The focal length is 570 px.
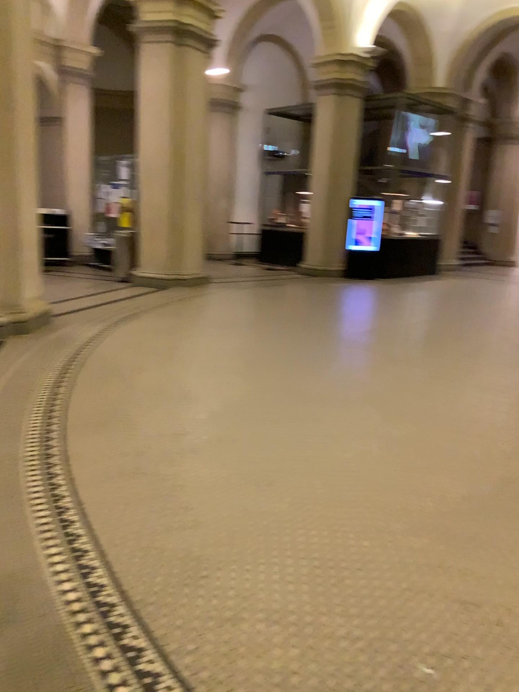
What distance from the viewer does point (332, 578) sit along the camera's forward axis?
2230 mm

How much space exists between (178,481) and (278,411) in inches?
49.9

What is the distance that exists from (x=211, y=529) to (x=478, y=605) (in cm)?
111

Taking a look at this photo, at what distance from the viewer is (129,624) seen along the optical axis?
75.5 inches

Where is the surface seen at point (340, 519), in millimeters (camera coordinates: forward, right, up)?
(2670, 382, -840)

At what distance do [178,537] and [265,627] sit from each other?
0.63 m

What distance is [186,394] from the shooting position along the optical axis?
428 cm

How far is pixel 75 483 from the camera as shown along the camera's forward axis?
9.29 ft

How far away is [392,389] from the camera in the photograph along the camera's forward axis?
15.4 ft

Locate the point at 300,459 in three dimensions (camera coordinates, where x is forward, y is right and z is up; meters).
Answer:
(3.30, 0.24, -0.70)

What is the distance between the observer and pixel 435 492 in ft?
9.75

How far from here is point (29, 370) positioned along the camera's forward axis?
457cm

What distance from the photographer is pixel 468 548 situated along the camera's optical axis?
2469 millimetres

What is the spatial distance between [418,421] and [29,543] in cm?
265

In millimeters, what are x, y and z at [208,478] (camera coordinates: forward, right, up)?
(3010, -264, -735)

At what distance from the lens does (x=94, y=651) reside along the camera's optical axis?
179 cm

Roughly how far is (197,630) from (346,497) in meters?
1.17

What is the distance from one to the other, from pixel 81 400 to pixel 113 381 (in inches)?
18.4
